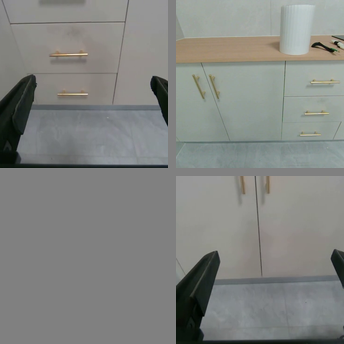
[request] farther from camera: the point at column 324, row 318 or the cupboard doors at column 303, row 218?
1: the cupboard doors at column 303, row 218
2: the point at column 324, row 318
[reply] 2
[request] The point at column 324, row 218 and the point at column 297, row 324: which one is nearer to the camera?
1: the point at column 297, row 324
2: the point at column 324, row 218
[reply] 2
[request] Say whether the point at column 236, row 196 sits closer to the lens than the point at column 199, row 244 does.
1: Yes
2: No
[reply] 1
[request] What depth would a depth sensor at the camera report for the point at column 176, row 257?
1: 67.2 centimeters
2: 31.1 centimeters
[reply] 1
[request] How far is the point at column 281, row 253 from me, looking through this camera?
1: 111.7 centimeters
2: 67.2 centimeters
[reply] 2
